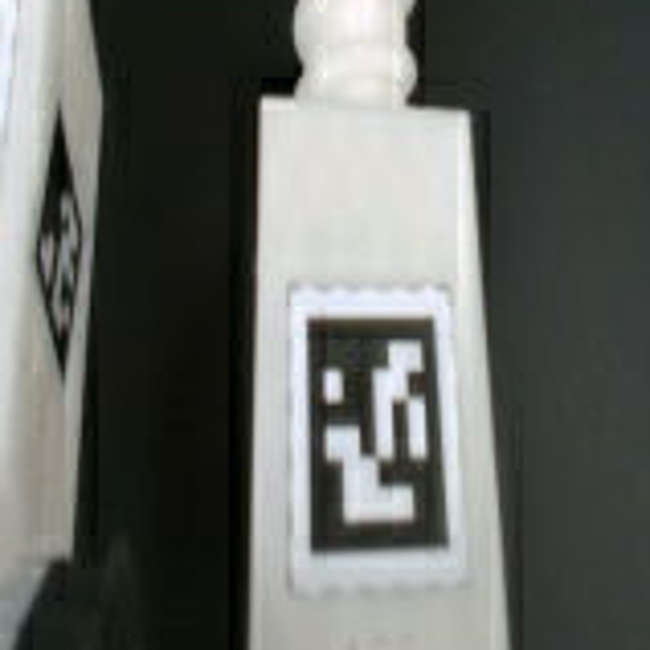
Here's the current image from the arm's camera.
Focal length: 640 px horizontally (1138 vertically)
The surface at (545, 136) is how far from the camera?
14.9 cm

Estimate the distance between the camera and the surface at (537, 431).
13.2 cm

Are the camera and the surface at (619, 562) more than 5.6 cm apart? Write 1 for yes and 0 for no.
1

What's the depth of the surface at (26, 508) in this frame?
9.7 cm

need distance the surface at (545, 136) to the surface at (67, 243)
10.4 cm

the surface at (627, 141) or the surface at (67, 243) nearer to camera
the surface at (67, 243)

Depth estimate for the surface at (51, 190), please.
10.9 cm

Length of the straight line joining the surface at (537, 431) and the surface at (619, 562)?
2.1 cm

